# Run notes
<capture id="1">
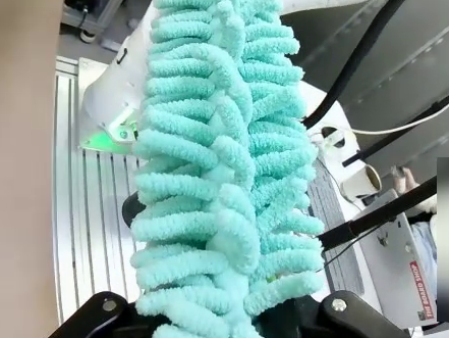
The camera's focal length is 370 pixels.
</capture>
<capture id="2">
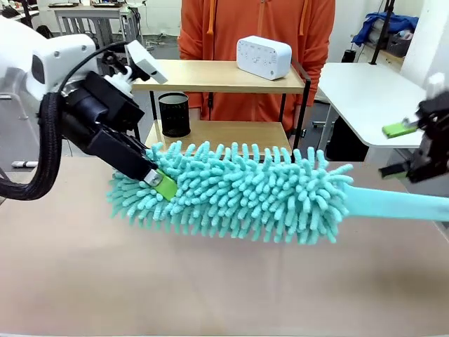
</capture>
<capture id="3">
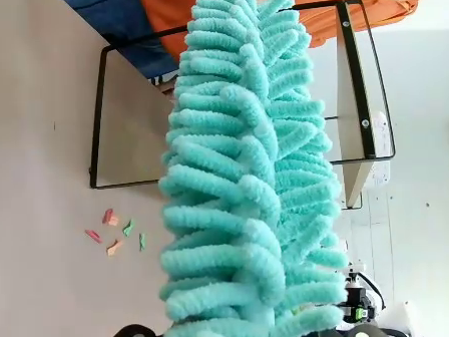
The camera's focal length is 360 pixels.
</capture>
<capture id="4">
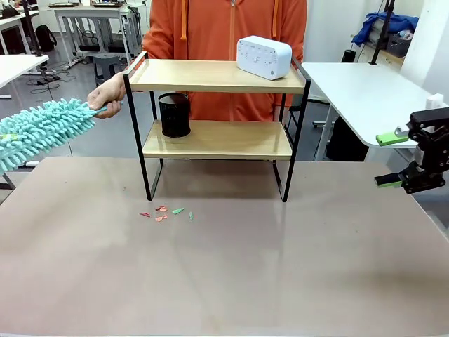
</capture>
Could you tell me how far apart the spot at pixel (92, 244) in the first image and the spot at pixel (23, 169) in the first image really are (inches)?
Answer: 7.0
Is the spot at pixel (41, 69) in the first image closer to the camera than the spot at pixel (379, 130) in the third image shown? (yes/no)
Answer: No.
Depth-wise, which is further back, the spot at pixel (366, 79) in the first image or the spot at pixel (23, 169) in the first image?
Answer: spot at pixel (366, 79) in the first image
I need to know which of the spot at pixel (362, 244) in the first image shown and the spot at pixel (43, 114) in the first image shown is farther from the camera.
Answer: spot at pixel (362, 244) in the first image shown
